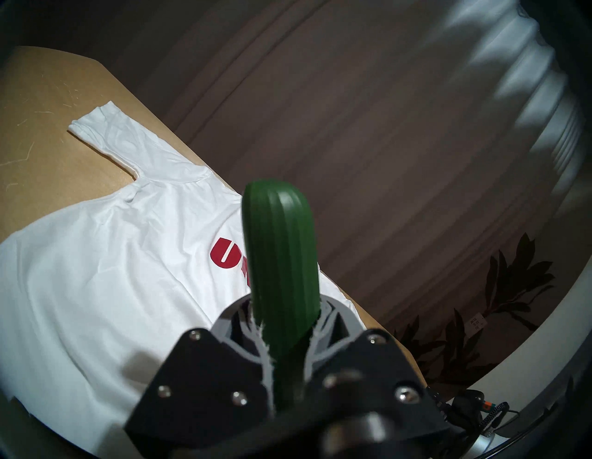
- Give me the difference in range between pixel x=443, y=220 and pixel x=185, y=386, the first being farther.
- 107.0cm
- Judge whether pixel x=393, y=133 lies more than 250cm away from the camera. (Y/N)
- N
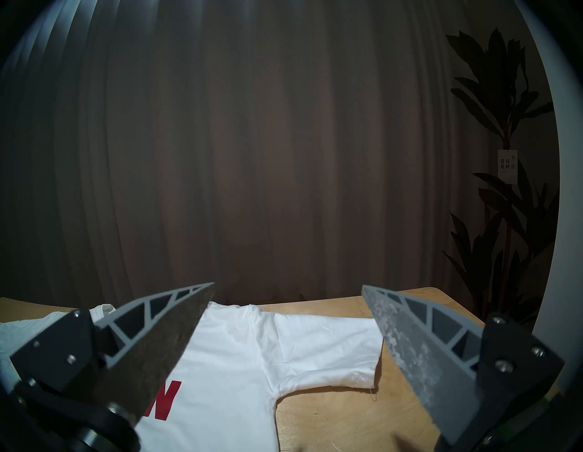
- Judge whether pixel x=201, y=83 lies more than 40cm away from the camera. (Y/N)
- Y
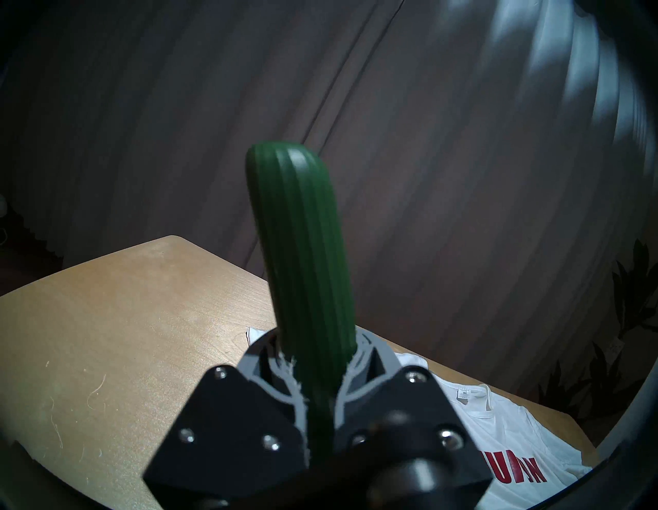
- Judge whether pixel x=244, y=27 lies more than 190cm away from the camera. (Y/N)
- N
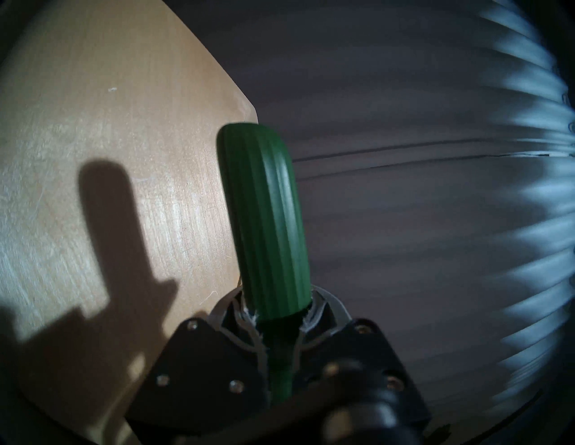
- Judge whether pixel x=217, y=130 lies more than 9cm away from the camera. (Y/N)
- Y
